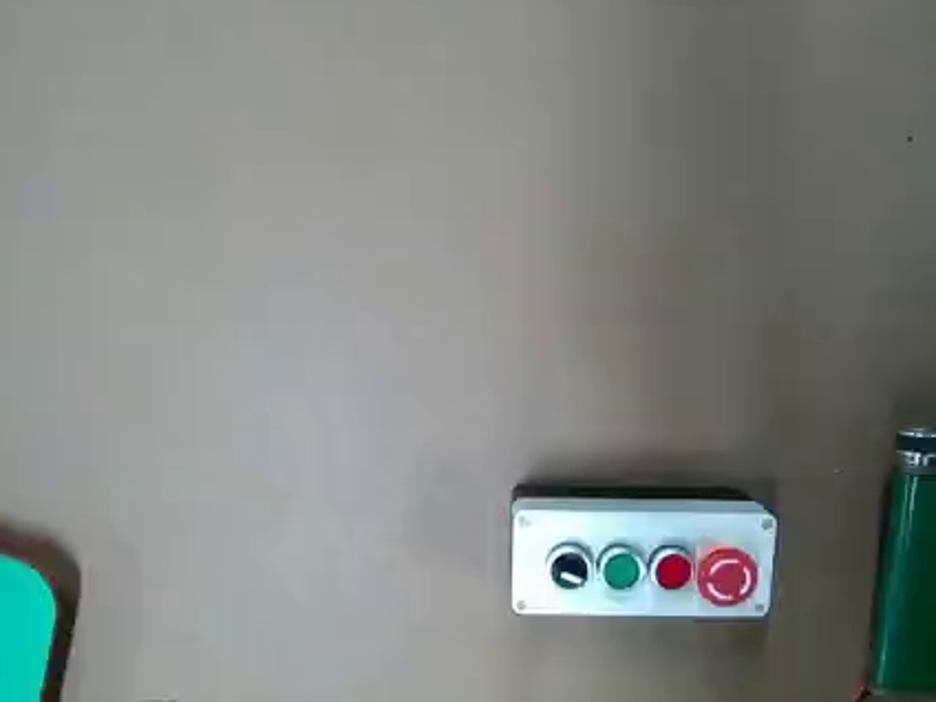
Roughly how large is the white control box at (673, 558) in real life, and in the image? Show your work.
Actual span ≈ 16.9 cm
Edge pixels: (512, 555), (772, 560)
Apparent span = sqrt((772 - 512)^2 + (560 - 555)^2) = 260 px
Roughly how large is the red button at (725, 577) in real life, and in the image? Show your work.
Actual span ≈ 3.8 cm
Edge pixels: (698, 577), (758, 577)
Apparent span = 758 - 698 = 60 px
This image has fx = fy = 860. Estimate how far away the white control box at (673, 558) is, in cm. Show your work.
Depth = focal length * actual span / apparent span = 860 * 16.9 / 260 = 55.9 cm
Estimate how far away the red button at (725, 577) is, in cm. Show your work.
Depth = focal length * actual span / apparent span = 860 * 3.8 / 60 = 54.5 cm
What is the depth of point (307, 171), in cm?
57.5
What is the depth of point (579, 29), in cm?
55.5
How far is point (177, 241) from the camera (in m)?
0.586
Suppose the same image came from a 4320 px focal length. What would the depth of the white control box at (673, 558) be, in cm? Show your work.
Depth = focal length * actual span / apparent span = 4320 * 16.9 / 260 = 280.8 cm
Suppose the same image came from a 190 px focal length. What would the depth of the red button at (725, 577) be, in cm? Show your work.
Depth = focal length * actual span / apparent span = 190 * 3.8 / 60 = 12.0 cm
